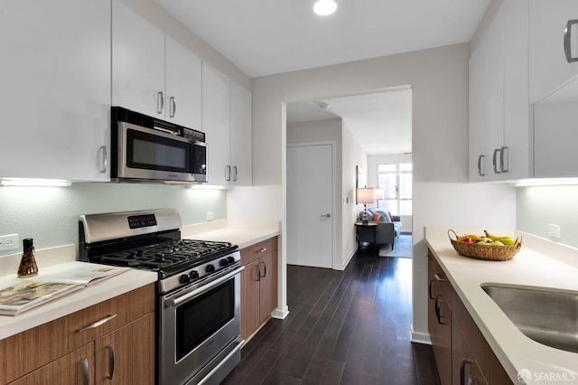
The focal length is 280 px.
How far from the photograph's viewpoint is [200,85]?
7.50 feet

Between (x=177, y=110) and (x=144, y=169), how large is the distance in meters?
0.57

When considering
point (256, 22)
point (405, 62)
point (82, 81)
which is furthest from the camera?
point (405, 62)

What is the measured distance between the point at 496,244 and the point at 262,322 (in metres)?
2.02

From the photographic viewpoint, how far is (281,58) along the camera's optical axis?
266 cm

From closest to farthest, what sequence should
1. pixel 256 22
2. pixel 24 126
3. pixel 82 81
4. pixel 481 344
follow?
pixel 481 344 < pixel 24 126 < pixel 82 81 < pixel 256 22

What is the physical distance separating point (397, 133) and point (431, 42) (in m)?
3.78

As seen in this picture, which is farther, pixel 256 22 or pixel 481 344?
pixel 256 22

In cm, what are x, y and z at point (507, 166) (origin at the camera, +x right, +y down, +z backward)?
(118, -14, -152)

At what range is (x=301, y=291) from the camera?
12.1 ft

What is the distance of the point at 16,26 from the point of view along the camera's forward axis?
1.16m

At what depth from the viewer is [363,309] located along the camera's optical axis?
3.12m

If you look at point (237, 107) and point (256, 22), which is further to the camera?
point (237, 107)

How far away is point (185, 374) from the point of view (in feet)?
5.34

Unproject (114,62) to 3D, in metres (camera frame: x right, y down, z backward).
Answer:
(-0.97, -0.72, -1.57)

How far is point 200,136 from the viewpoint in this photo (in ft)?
7.22

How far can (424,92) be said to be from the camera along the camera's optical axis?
246 centimetres

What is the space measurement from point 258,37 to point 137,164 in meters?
1.45

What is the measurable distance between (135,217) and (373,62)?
7.90 feet

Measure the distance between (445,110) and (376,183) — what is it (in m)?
7.01

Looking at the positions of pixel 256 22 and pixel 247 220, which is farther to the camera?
pixel 247 220

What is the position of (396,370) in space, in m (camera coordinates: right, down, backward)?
(0.79, 1.30, -2.06)

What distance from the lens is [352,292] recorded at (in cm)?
366
